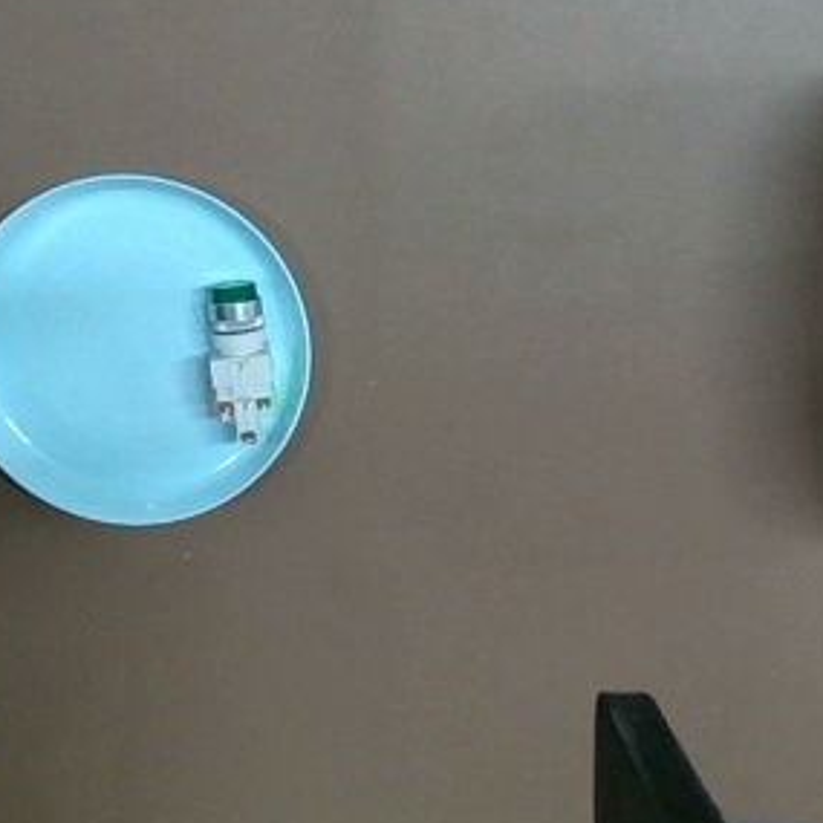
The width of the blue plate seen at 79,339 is 18.5 centimeters.
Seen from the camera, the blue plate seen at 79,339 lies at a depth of 58.2 centimeters.
